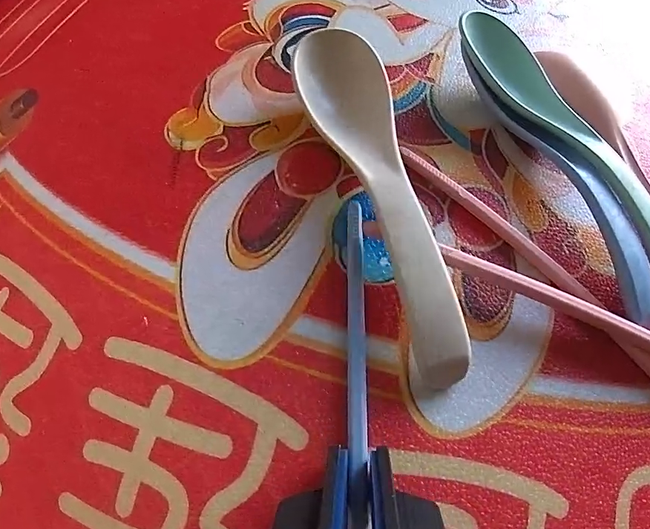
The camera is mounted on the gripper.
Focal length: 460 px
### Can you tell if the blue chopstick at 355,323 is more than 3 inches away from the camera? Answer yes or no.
Yes.

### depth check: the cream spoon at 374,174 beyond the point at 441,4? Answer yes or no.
No.

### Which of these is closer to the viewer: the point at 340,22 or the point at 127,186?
The point at 127,186.

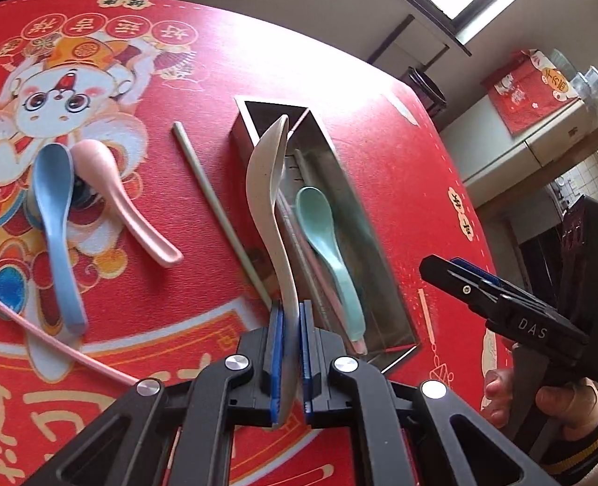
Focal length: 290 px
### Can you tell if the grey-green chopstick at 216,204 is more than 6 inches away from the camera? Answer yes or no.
Yes.

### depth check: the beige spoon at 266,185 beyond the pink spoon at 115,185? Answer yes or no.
No.

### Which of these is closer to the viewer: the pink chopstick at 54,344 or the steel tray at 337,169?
The pink chopstick.

